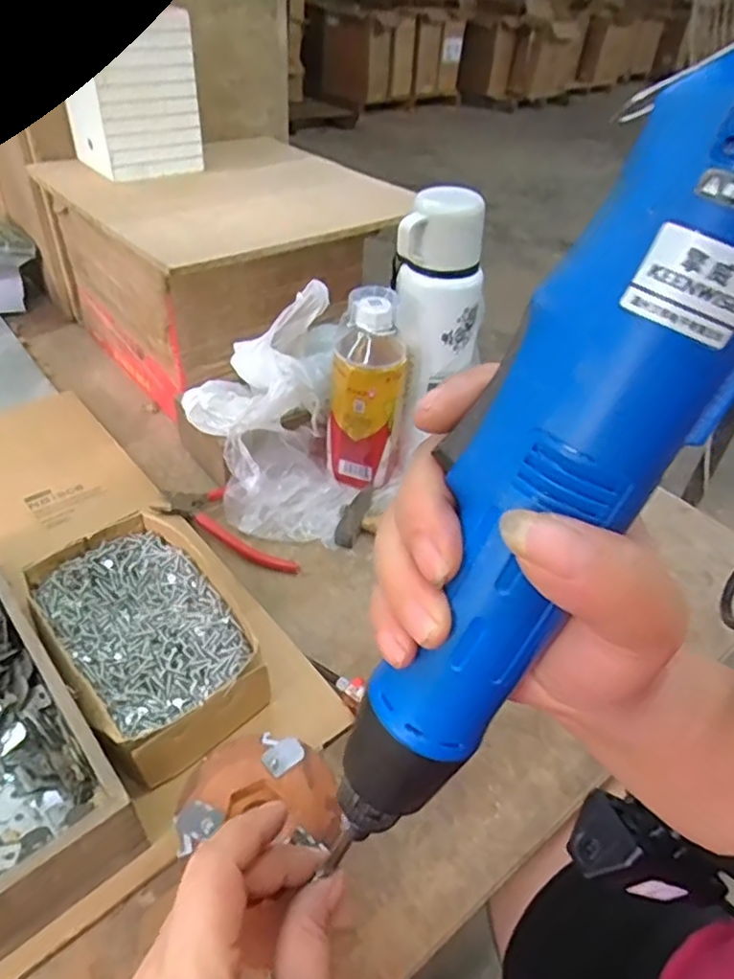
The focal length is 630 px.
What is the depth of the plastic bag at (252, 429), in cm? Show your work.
Opposite edges: (303, 289), (330, 546)
Physical size ≈ 24.1 cm
Size in pixels = sqrt((330 - 303)^2 + (546 - 289)^2) = 258 px
Depth = focal length * physical size / size in pixels = 630 * 24.1 / 258 = 58.8 cm
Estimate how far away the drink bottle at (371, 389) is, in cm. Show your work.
Opposite edges: (378, 287), (353, 488)
Physical size ≈ 18.8 cm
Size in pixels = sqrt((378 - 353)^2 + (488 - 287)^2) = 203 px
Depth = focal length * physical size / size in pixels = 630 * 18.8 / 203 = 58.3 cm
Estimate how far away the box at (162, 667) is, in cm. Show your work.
Opposite edges: (77, 540), (203, 757)
Physical size ≈ 17.7 cm
Size in pixels = sqrt((203 - 77)^2 + (757 - 540)^2) = 251 px
Depth = focal length * physical size / size in pixels = 630 * 17.7 / 251 = 44.4 cm
